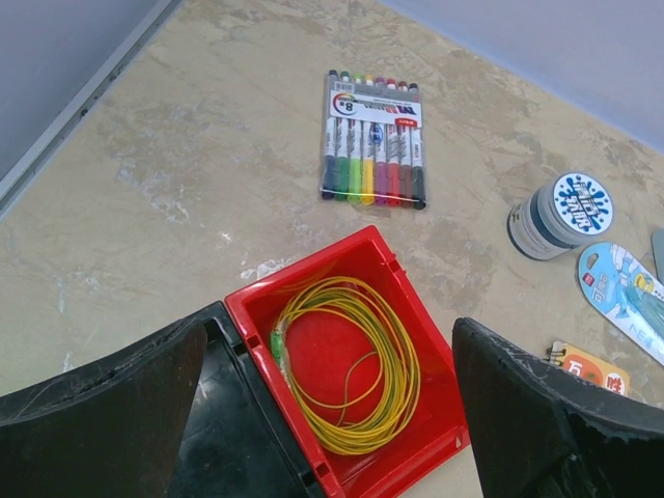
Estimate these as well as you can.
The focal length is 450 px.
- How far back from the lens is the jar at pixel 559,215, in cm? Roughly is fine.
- 37 centimeters
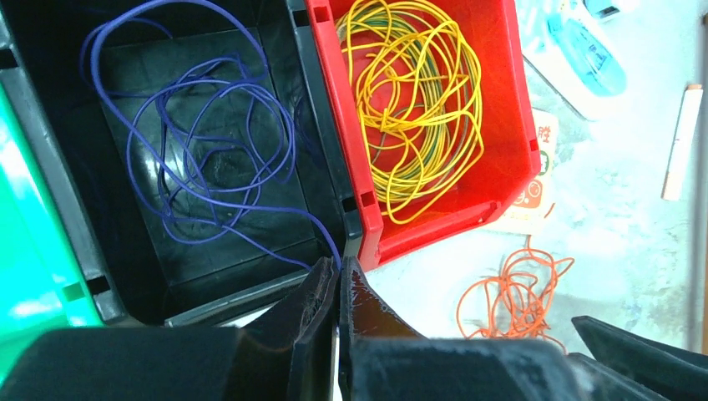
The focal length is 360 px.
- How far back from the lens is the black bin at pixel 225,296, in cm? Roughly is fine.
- 20 centimeters
